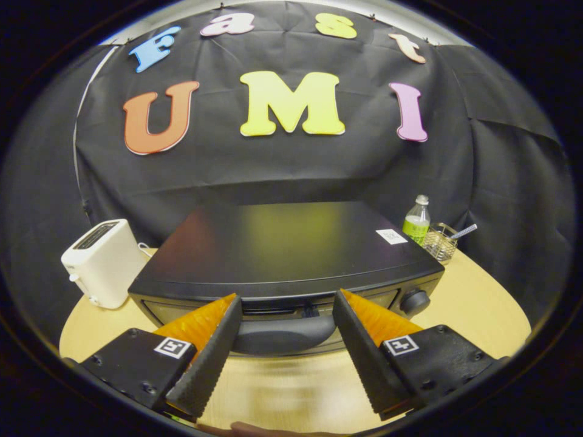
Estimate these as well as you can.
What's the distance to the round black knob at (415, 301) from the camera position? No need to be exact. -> Around 6 inches.
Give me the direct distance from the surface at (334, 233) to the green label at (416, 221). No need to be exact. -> Around 10 inches.
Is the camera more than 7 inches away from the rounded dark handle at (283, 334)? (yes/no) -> No.
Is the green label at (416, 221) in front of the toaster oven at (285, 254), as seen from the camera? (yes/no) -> No.
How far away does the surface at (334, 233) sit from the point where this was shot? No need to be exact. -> Around 9 inches.
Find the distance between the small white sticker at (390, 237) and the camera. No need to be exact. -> Around 9 inches.
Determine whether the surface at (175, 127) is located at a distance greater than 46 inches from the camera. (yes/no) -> No.
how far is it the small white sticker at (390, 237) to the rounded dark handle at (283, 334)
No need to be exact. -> Around 7 inches.
